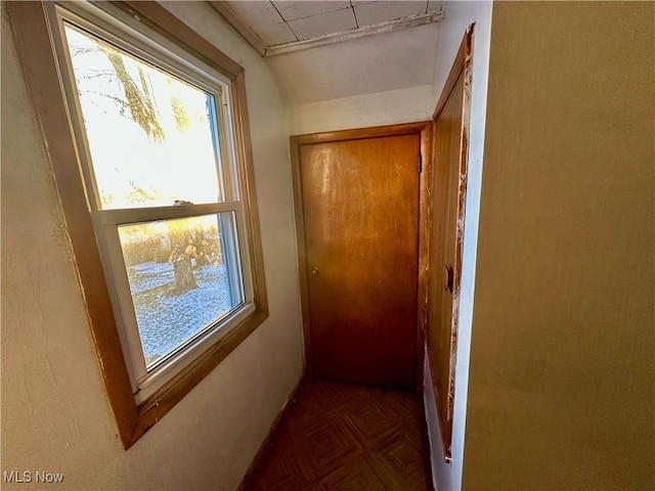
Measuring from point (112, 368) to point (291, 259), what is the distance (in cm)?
119

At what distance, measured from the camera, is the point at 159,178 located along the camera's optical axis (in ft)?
2.99

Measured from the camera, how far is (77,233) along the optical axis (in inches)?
24.1

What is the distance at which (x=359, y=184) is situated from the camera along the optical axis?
1.66m

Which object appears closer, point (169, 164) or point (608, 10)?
point (608, 10)

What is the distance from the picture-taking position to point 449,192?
88 cm

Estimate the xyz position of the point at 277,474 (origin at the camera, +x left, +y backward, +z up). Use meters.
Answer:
(0.27, -1.33, -1.24)

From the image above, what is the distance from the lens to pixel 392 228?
1656 millimetres

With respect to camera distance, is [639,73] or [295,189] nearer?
[639,73]

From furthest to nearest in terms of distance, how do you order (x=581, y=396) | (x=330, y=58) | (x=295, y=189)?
(x=295, y=189)
(x=330, y=58)
(x=581, y=396)

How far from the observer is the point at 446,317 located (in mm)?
906

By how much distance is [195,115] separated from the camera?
1.09 meters

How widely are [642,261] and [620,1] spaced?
0.48 m

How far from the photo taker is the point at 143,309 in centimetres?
85

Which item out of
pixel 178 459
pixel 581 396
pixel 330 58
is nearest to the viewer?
pixel 581 396

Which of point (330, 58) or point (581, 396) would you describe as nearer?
point (581, 396)

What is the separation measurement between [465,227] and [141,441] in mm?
1167

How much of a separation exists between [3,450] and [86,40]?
1023 millimetres

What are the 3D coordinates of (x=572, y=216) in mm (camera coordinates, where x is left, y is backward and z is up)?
(-499, -500, 59)

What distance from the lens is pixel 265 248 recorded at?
4.78 feet

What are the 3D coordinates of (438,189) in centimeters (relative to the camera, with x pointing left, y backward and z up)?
(-54, -119, 27)

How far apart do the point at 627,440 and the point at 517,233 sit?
55 centimetres

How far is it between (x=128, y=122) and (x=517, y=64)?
107 cm
